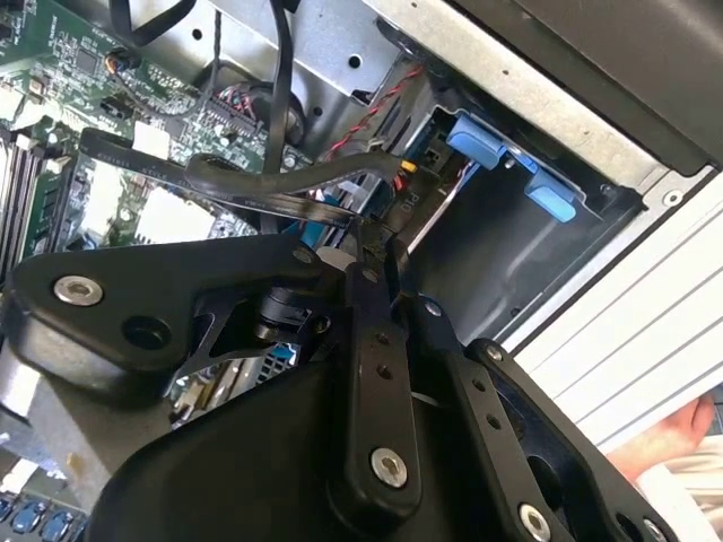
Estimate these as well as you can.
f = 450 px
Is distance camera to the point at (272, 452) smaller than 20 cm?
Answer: Yes
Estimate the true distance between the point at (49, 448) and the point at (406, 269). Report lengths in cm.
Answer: 10 cm
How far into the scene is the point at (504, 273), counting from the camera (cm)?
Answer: 19 cm
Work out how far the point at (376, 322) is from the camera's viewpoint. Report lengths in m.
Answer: 0.10 m
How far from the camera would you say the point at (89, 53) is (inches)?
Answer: 10 in
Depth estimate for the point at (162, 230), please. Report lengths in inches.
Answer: 12 in
